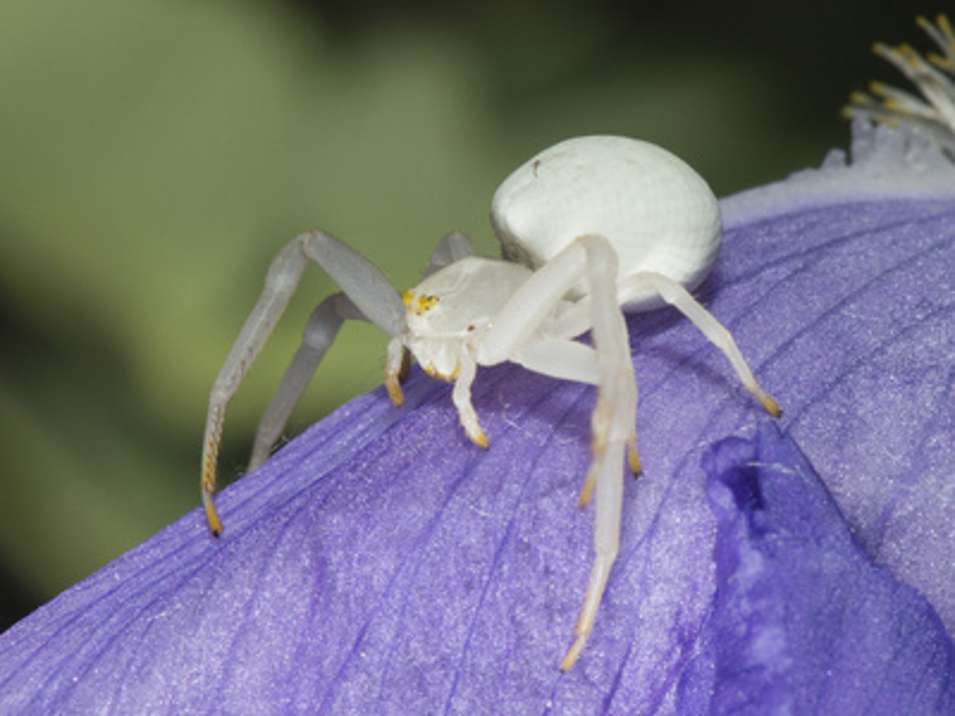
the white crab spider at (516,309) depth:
5.8 centimeters
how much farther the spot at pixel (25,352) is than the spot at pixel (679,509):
2.8 centimeters
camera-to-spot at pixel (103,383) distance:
8.3 centimeters
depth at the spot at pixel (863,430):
5.6 centimeters
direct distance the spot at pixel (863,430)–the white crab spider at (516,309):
0.9 centimeters
